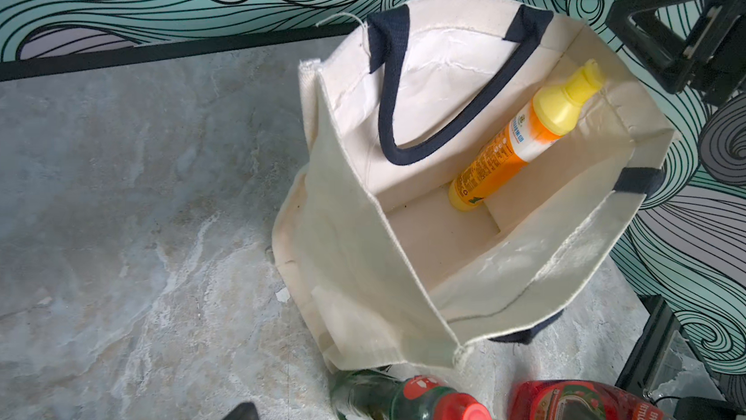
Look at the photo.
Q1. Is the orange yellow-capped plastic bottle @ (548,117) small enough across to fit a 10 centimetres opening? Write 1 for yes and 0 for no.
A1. 1

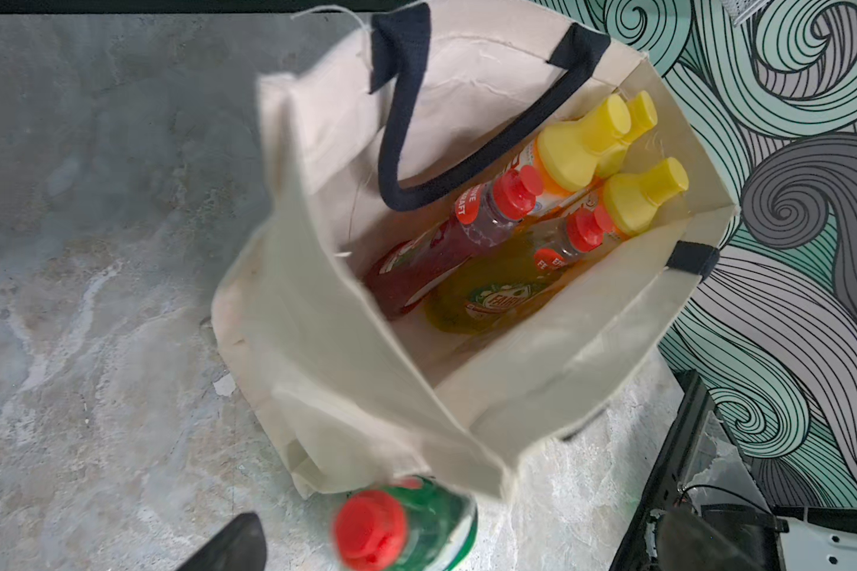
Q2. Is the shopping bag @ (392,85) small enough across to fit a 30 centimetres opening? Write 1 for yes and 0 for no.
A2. 1

